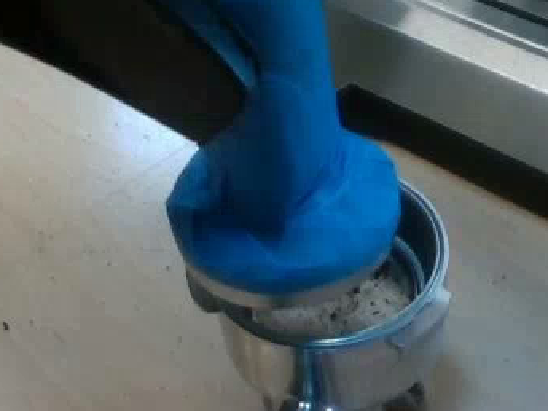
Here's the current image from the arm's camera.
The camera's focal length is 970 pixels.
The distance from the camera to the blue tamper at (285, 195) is 20.1 centimetres.
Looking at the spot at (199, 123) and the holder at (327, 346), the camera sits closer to the spot at (199, 123).
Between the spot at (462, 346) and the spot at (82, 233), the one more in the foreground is the spot at (462, 346).
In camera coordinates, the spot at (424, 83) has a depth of 33.7 centimetres.
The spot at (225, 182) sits 20.3 centimetres from the camera.
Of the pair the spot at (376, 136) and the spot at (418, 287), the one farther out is the spot at (376, 136).
